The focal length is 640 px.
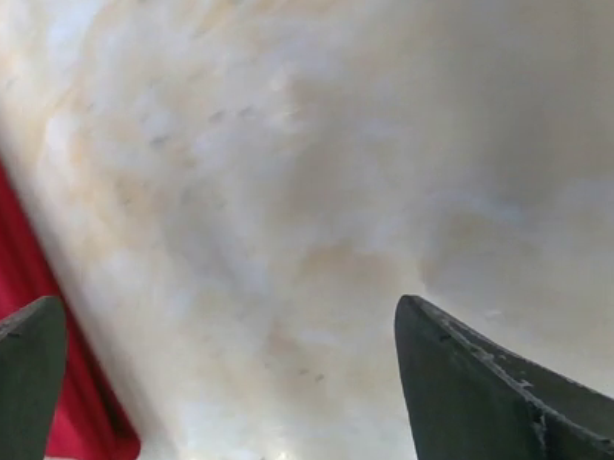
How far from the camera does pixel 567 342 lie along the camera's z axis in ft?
0.495

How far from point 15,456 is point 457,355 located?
0.078m

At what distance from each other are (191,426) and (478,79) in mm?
164

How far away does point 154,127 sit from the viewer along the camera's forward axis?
18.5 cm

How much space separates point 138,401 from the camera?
0.247 meters

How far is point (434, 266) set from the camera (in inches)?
6.26

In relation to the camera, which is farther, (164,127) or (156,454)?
(156,454)

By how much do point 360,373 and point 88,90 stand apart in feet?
0.387

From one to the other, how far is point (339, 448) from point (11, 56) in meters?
0.166

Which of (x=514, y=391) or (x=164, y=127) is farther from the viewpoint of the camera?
(x=164, y=127)

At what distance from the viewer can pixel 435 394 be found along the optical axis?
121mm

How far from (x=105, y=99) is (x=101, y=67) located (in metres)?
0.010

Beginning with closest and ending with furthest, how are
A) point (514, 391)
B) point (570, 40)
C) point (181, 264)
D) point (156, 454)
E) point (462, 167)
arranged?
point (514, 391), point (570, 40), point (462, 167), point (181, 264), point (156, 454)

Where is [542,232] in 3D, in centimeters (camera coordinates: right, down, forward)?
(5.0, 0.1, 14.3)

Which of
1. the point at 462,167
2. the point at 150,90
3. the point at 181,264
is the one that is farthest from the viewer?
the point at 181,264

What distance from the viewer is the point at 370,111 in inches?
5.92

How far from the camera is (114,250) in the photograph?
0.217m

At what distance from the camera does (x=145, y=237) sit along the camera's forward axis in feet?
0.675

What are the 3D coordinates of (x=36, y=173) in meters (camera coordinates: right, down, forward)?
(-0.097, -0.020, 0.221)

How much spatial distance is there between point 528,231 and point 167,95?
101mm

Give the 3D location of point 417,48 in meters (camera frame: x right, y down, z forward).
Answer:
(0.023, -0.039, 0.139)

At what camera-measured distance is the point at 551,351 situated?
0.154 metres

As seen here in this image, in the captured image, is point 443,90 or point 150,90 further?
point 150,90
